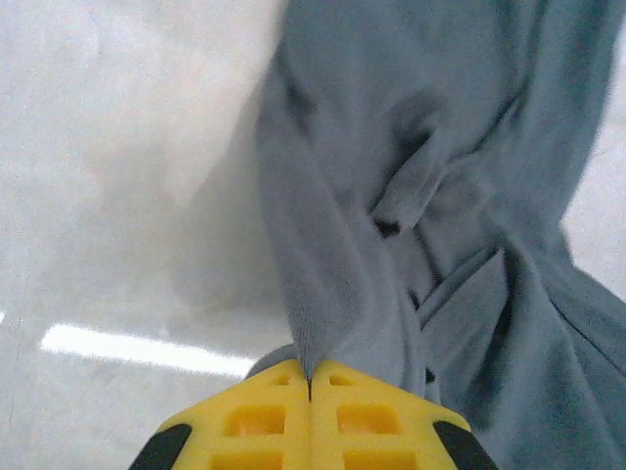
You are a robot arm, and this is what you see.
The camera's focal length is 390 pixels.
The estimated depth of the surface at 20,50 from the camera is 160 mm.
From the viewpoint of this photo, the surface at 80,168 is 175 mm away.
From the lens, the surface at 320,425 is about 62 mm away.
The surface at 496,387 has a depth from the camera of 258 mm.
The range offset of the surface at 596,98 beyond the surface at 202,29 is 109 mm.
